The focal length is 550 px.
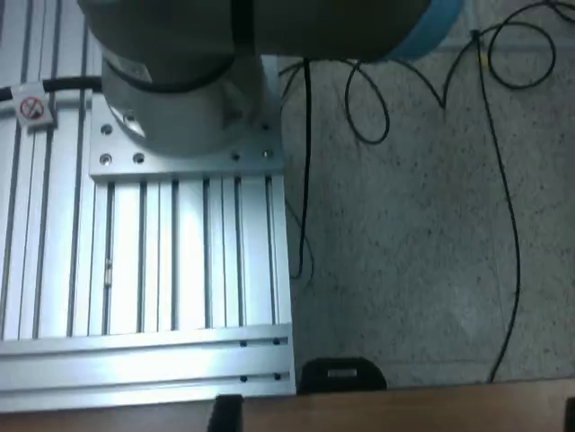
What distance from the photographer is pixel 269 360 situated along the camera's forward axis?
0.487 metres

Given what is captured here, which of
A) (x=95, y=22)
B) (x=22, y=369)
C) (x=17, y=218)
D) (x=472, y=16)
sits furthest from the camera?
(x=472, y=16)

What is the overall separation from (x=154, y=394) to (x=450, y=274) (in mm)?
982

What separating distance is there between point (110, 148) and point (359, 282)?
2.906 feet

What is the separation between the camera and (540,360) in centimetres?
127.6

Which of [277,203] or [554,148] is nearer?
[277,203]

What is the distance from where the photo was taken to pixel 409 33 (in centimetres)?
32.2

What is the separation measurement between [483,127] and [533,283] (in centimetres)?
41.4

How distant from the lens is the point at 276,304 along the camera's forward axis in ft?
1.641

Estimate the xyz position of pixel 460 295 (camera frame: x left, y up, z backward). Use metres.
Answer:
(-0.410, -0.184, -1.303)

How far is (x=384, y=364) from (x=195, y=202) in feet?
2.835

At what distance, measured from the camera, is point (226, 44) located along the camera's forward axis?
13.32 inches

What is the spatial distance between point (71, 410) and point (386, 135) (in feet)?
3.595

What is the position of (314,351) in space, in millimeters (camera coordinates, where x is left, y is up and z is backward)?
(-63, -306, -1258)

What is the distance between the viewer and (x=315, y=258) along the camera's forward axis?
132.1cm

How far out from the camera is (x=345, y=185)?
4.501 ft

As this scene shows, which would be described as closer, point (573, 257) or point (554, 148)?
point (573, 257)

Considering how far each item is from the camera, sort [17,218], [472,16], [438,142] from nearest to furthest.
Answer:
1. [17,218]
2. [438,142]
3. [472,16]

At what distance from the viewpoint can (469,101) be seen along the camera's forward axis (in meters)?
1.459

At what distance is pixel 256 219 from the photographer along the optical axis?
1.713 feet

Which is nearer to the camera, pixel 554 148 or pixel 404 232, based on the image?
pixel 404 232

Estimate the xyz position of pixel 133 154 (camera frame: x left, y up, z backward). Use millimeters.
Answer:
(143, 59, -514)

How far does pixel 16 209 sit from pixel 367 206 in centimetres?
95.2
